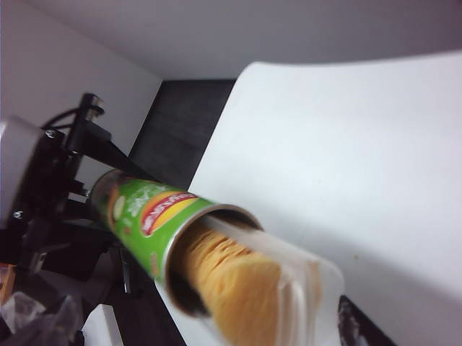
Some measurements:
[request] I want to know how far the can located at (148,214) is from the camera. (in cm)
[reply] 21.0 cm
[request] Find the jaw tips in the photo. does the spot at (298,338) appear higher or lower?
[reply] lower
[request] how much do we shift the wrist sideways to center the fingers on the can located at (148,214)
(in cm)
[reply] 4.9 cm left
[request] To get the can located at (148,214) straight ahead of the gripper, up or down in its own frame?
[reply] down
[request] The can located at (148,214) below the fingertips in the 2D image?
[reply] no
